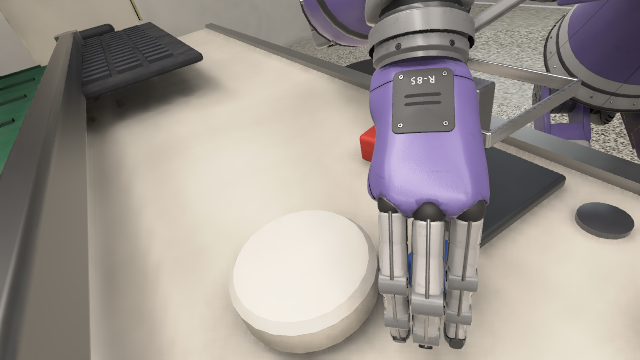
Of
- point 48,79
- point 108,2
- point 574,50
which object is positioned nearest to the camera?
point 48,79

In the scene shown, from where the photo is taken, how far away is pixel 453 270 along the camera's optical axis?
191 mm

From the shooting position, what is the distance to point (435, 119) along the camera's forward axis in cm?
18.7

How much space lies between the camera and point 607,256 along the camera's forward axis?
0.887 ft

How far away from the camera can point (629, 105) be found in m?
0.610

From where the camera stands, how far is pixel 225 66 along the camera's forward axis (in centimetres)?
90.5

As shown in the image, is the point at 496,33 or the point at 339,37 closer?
the point at 339,37

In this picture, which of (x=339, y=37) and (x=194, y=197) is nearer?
(x=339, y=37)

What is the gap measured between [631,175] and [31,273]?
0.472 metres

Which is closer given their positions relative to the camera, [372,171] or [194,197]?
[372,171]

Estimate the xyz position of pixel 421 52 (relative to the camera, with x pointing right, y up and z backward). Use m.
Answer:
(0.059, 0.074, -0.194)

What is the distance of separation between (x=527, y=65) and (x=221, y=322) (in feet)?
9.253

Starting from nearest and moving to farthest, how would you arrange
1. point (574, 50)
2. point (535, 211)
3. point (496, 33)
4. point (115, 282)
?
point (535, 211)
point (115, 282)
point (574, 50)
point (496, 33)

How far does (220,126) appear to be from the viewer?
60.6 cm

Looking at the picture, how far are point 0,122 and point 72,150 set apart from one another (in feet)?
1.261

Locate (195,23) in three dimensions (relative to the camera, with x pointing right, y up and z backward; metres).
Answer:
(-1.268, 1.594, -3.426)

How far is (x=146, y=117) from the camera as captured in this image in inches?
28.05

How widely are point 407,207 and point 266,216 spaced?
235mm

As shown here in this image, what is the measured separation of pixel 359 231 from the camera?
11.20 inches

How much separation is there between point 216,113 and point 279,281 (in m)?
0.482

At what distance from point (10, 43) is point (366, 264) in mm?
3821

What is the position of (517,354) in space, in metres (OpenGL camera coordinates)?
(0.133, -0.118, -0.227)

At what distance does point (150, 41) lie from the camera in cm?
85.2
